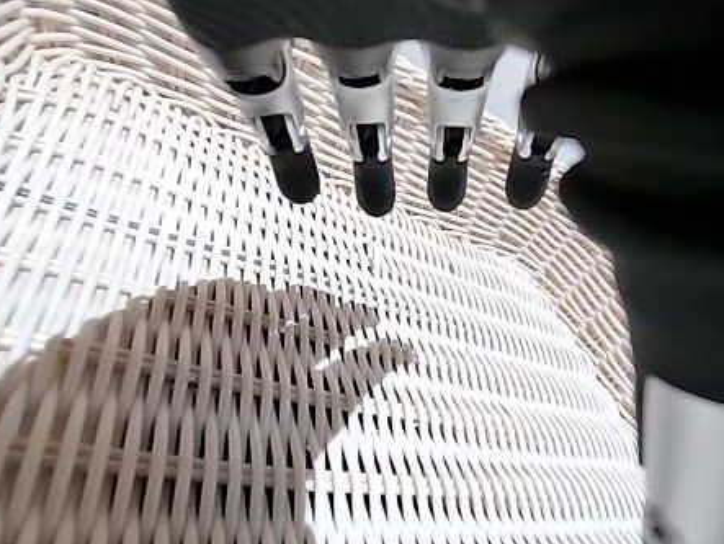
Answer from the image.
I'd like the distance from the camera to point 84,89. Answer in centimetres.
Close to 20.5 cm.
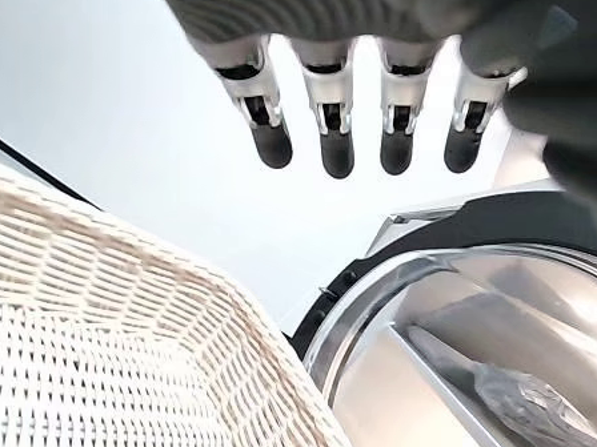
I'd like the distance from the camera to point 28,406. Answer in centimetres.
Close to 19.8 cm.
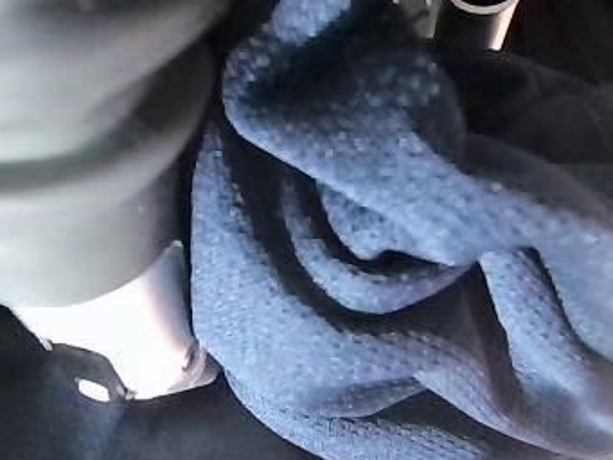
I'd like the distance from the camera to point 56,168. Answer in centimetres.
Close to 5.9 cm.
